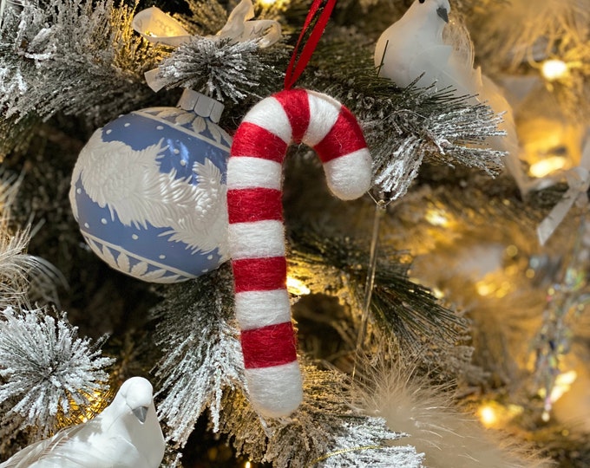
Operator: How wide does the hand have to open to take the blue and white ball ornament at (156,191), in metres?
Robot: 0.072
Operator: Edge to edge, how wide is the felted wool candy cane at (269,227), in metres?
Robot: 0.058
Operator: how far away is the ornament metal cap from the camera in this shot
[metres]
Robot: 0.416
